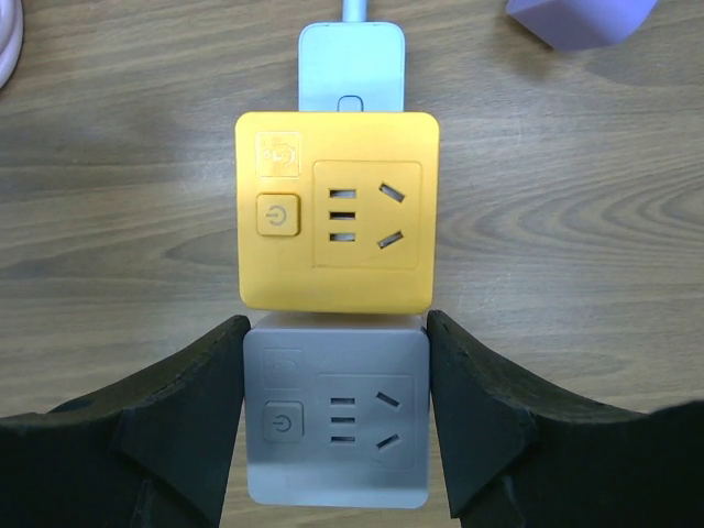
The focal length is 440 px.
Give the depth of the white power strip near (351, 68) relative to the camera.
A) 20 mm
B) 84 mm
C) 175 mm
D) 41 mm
C
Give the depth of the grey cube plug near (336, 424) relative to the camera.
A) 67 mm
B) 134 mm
B
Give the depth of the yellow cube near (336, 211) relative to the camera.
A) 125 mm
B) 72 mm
A
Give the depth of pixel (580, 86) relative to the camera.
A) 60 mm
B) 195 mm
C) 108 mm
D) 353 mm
B
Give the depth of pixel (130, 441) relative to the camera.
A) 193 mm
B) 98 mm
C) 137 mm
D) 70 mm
D
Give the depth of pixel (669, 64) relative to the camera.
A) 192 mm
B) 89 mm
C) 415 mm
A
